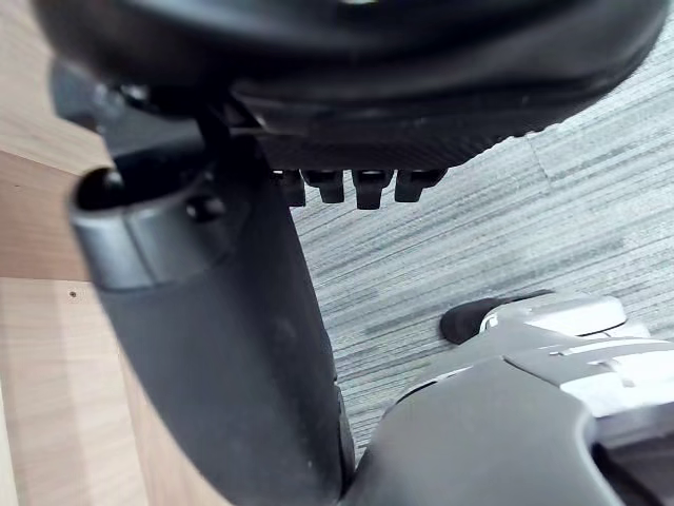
Which of pixel 614,393 and pixel 437,274 is at the front, depth-wise?

pixel 614,393

How much distance lies between pixel 438,229 and pixel 600,254, point to point, in centimetres? No need to be exact.

25

Could you estimate how far pixel 495,454 is from the camera, in centimetres? No need to be exact.

8

Using depth, how far is pixel 614,393 from pixel 432,201, in centimetres? No need to be exact.

53

Pick the nearer of pixel 232,292 and pixel 600,254.

pixel 232,292

Q: distance between pixel 437,274 and pixel 232,292, in centimetres? No need to be exact.

56

Report the depth value at pixel 432,201. Answer in centimetres. No need to be exact.

59

